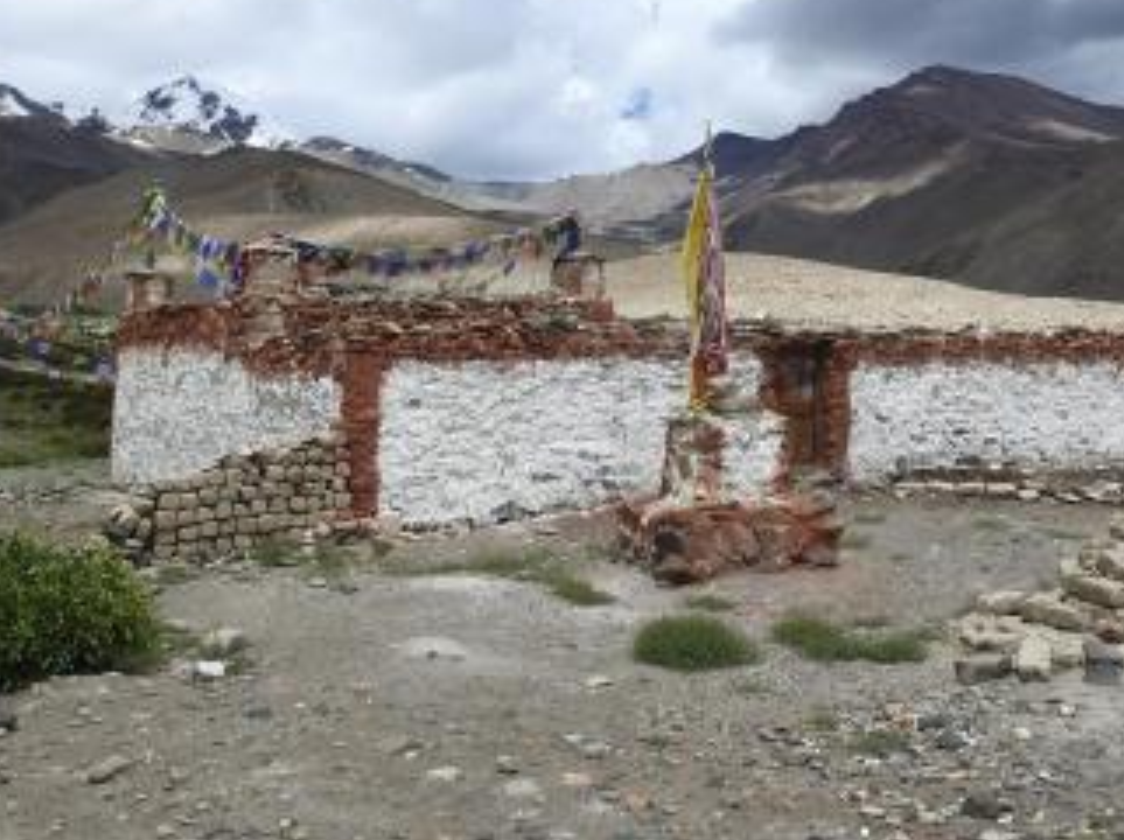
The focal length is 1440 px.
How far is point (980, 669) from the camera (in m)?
9.352
